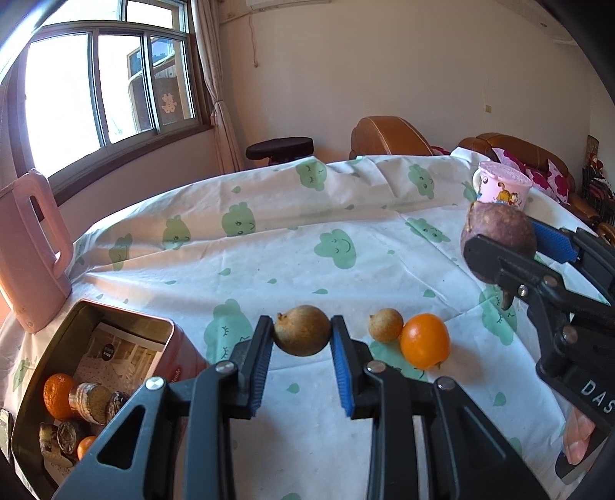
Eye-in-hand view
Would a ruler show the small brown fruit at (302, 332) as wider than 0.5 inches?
Yes.
